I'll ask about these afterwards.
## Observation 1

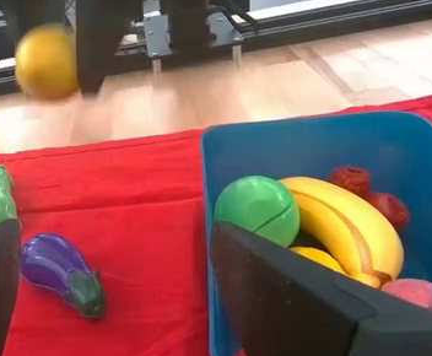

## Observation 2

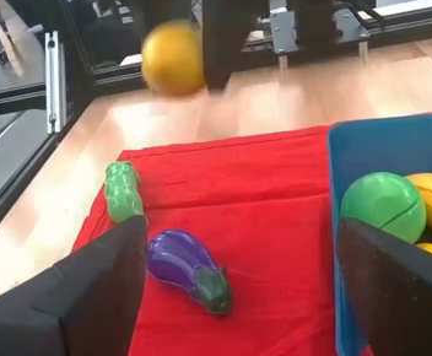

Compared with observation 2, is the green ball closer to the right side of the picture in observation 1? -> No.
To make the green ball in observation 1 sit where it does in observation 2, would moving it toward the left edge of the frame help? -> No.
